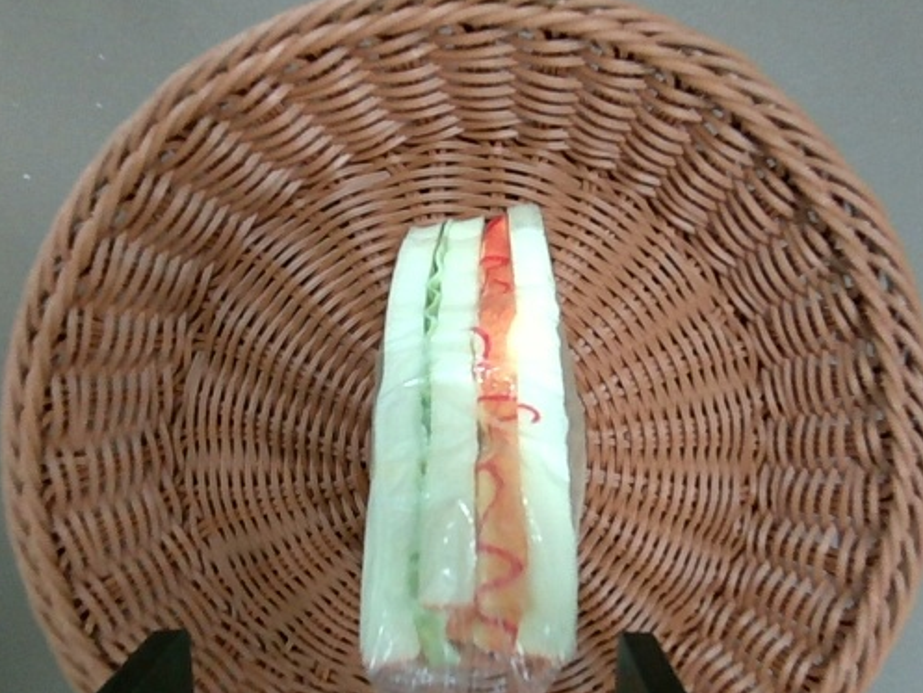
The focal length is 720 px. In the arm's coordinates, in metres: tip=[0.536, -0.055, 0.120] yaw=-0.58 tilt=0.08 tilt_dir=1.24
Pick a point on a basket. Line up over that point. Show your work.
Basket: pixel (192, 355)
Where the gripper would land: (410, 641)
Gap right in the image ≈ -0.089 m
Gap up in the image ≈ 0.065 m
Image right, in the arm's axes = (cos(yaw), sin(yaw)) = (cos(-0.58), sin(-0.58)) = (0.836, -0.548)
Image up, in the arm's axes = (-sin(yaw), cos(yaw)) = (0.548, 0.836)
Move = gap right × image right + gap up × image up = -0.089 × (0.836, -0.548) + 0.065 × (0.548, 0.836) = (-0.039, 0.103) m
New position = tip + move = (0.536, -0.055) + (-0.039, 0.103) = (0.497, 0.048) m
Distance to move = √((-0.039)² + 0.103²) = 0.110 m
Already lined up (within 0.02 m)? 0.110 ≥ 0.02, so no
